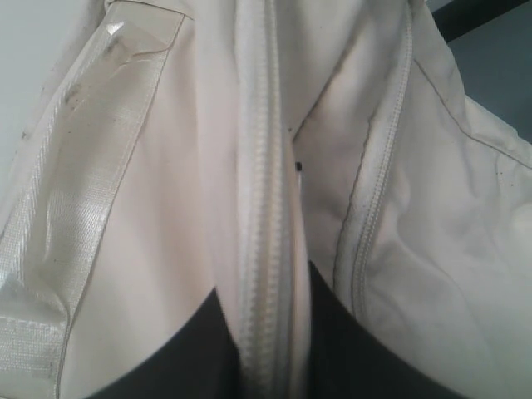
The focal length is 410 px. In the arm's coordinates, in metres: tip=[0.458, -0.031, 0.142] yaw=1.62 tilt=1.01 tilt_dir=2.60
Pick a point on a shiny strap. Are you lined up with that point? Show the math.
Shiny strap: pixel (74, 209)
Spot straight below the gripper: (137, 314)
Error right in the image ≈ -0.029 m
Error up in the image ≈ 0.046 m
Image right, in the arm's axes = (cos(yaw), sin(yaw)) = (cos(1.62), sin(1.62)) = (-0.049, 0.999)
Image up, in the arm's axes = (-sin(yaw), cos(yaw)) = (-0.999, -0.049)
Move = error right · image right + error up · image up = -0.029 · (-0.049, 0.999) + 0.046 · (-0.999, -0.049) = (-0.045, -0.031) m
New position = tip + move = (0.458, -0.031) + (-0.045, -0.031) = (0.413, -0.062) m
Distance to move = √((-0.045)² + (-0.031)²) = 0.055 m
Lined up (within 0.02 m)? 0.055 ≥ 0.02, so no
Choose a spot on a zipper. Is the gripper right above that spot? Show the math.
Zipper: pixel (267, 209)
Spot straight below the gripper: (137, 314)
Error right in the image ≈ -0.024 m (measured parallel to the ground, though from here the point appears right of the landing spot)
Error up in the image ≈ 0.012 m
Image right, in the arm's axes = (cos(yaw), sin(yaw)) = (cos(1.62), sin(1.62)) = (-0.049, 0.999)
Image up, in the arm's axes = (-sin(yaw), cos(yaw)) = (-0.999, -0.049)
Move = error right · image right + error up · image up = -0.024 · (-0.049, 0.999) + 0.012 · (-0.999, -0.049) = (-0.011, -0.025) m
New position = tip + move = (0.458, -0.031) + (-0.011, -0.025) = (0.447, -0.056) m
Distance to move = √((-0.011)² + (-0.025)²) = 0.027 m
Lined up (within 0.02 m)? 0.027 ≥ 0.02, so no
